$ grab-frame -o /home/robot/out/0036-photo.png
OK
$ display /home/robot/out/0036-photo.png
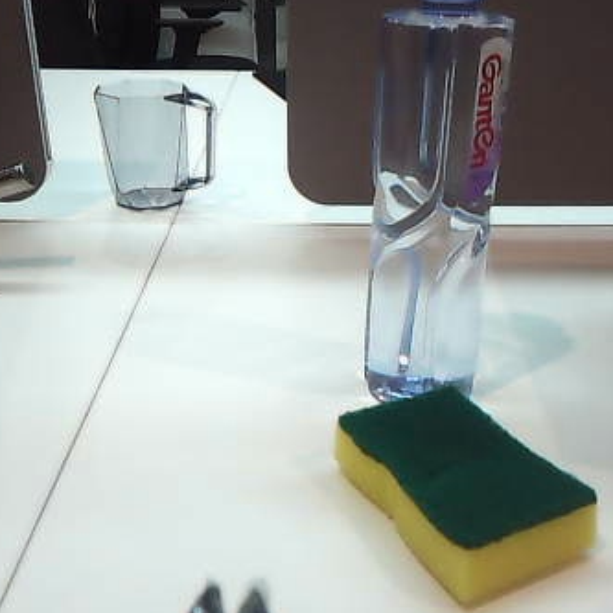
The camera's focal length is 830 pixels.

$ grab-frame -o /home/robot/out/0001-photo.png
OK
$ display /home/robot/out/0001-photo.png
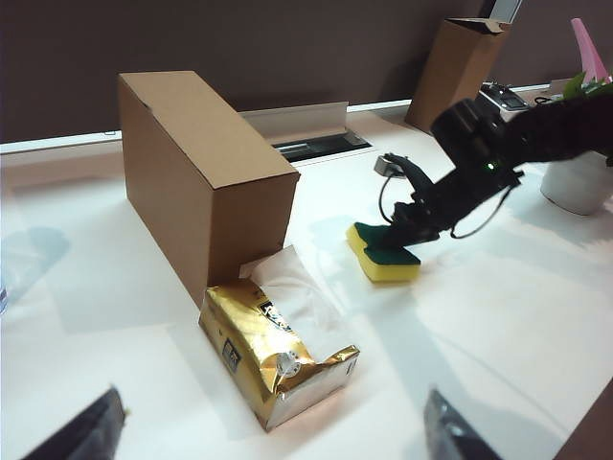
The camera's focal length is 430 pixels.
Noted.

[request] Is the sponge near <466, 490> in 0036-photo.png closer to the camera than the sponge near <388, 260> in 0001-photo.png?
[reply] Yep
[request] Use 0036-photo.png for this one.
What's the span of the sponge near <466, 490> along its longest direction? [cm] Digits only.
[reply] 10.4
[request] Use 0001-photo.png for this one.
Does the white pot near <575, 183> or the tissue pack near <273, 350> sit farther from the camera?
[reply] white pot
